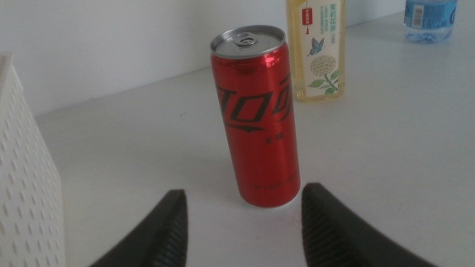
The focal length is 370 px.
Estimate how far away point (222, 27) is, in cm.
57.1
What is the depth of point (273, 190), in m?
0.30
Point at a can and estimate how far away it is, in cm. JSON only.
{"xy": [256, 117], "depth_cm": 25.5}
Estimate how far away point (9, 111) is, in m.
0.26
